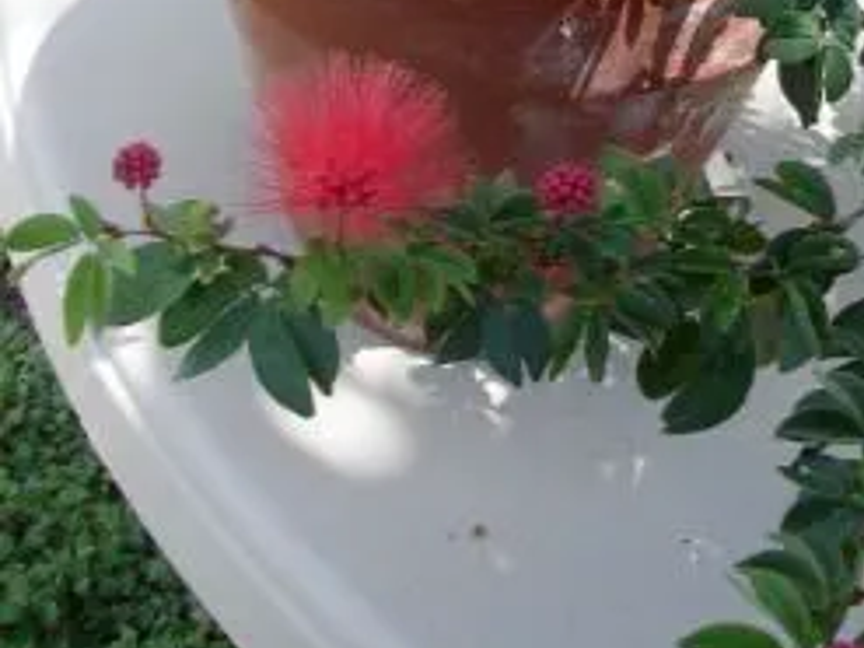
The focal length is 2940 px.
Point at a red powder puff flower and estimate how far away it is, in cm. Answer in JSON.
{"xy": [358, 148], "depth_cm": 97.2}
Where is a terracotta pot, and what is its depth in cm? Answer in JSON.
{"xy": [466, 19], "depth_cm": 117.0}
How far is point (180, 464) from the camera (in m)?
1.206
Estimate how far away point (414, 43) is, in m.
1.184
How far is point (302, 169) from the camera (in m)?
0.968
